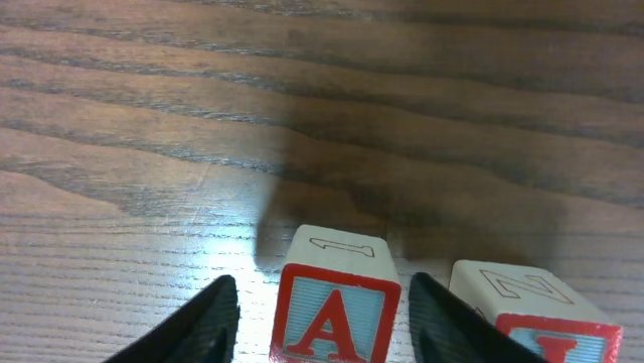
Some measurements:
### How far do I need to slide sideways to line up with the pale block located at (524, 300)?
Right: 5.3 cm.

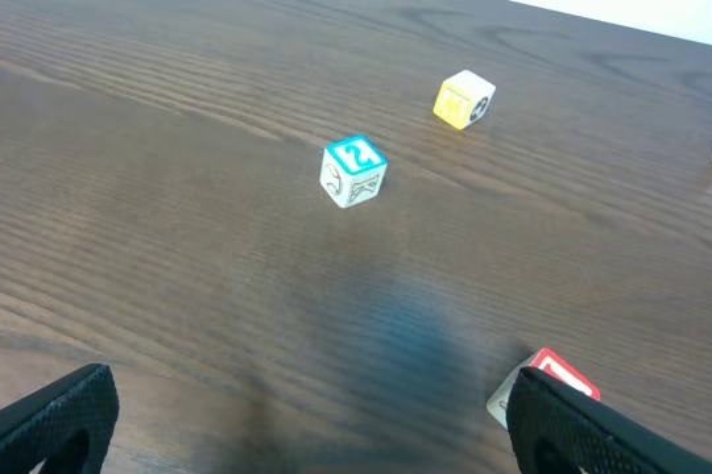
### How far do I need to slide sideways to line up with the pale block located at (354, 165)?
Right: 2.7 cm.

